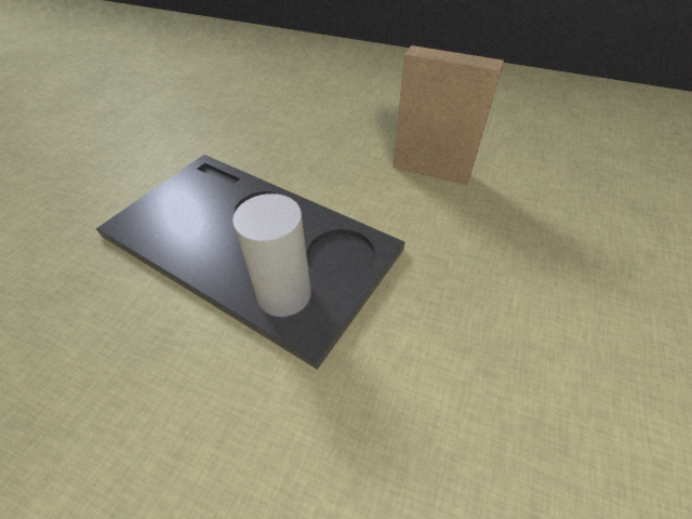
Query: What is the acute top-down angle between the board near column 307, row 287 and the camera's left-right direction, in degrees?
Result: 32 degrees.
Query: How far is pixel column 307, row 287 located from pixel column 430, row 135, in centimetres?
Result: 15.9 cm.
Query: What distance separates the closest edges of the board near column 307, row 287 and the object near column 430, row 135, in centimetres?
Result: 7.9 cm.
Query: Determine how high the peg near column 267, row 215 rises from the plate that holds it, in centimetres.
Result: 6.6 cm.
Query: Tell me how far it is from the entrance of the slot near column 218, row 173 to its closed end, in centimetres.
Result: 0.4 cm.
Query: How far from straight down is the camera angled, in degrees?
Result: 40 degrees.
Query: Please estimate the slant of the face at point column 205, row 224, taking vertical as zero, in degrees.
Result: 90 degrees.
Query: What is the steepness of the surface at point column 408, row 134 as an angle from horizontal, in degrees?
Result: 90 degrees.
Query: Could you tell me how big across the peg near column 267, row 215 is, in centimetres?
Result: 3.3 cm.
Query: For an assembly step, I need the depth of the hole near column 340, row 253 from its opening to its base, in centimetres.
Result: 0.5 cm.
